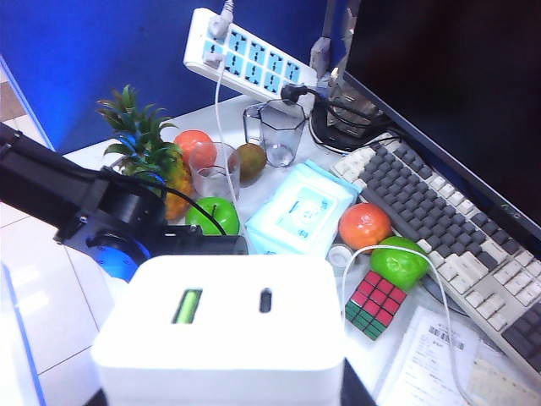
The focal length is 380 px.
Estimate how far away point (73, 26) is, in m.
0.56
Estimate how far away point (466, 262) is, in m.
0.57
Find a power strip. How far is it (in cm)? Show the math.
Pixel: (258, 71)
Edge pixels: (232, 88), (260, 38)
Size in pixels = √((260 - 232)² + (88 - 38)²) = 57 px
Physical size ≈ 10.8 cm
Depth = focal length × physical size / size in pixels = 380 × 10.8 / 57 = 72.0 cm
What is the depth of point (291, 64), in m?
0.75
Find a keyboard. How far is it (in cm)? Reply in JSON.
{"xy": [489, 274], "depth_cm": 56.4}
